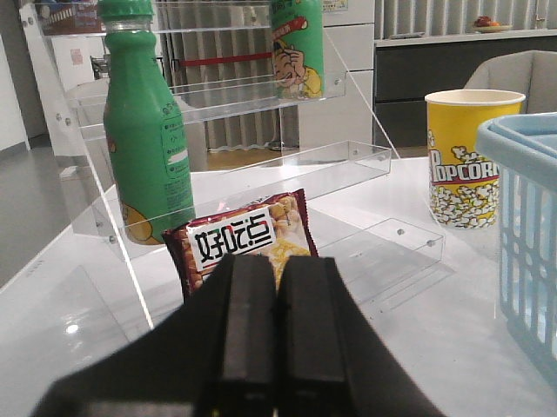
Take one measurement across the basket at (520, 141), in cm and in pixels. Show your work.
Physical size ≈ 19.7 cm
Opposite edges: (516, 115), (516, 339)
Apparent size = 339 - 115 = 224 px
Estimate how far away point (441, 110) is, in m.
0.545
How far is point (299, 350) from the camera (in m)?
0.076
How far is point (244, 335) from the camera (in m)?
0.081
